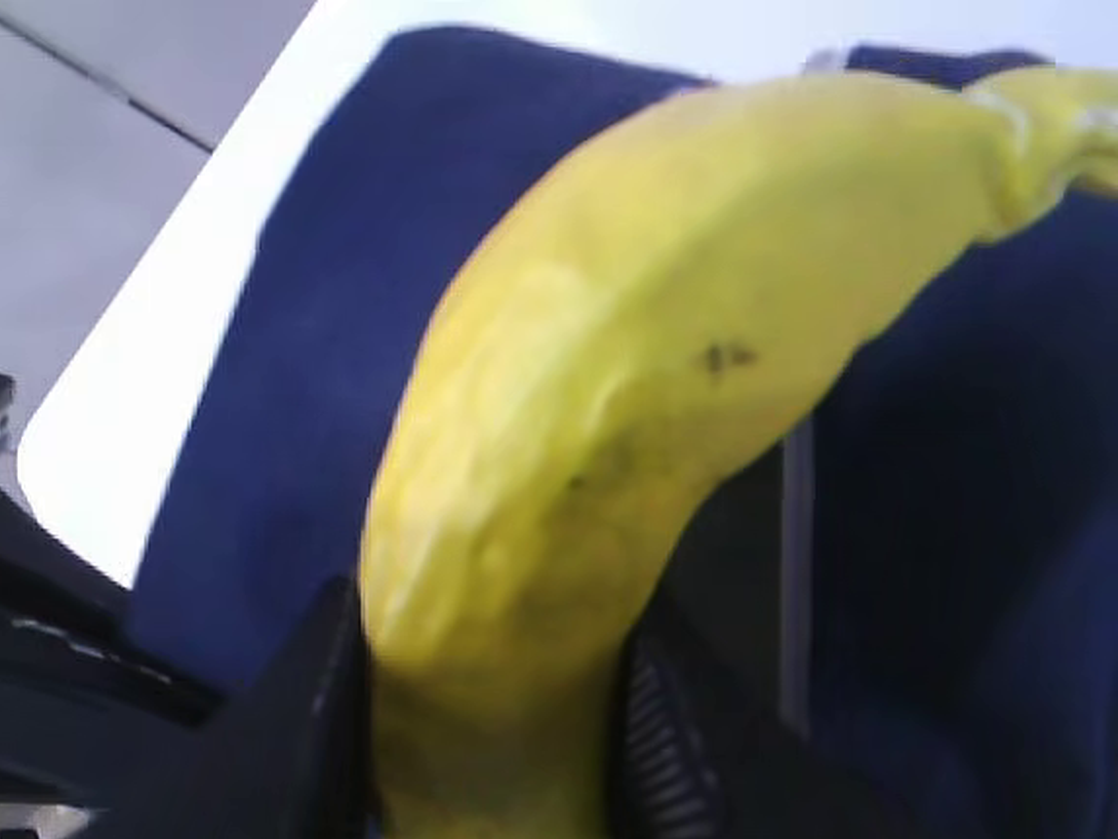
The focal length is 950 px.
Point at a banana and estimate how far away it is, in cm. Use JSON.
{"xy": [678, 291], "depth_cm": 7.8}
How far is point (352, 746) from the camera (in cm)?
9.3
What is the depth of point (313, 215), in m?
0.149
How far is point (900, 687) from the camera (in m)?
0.121
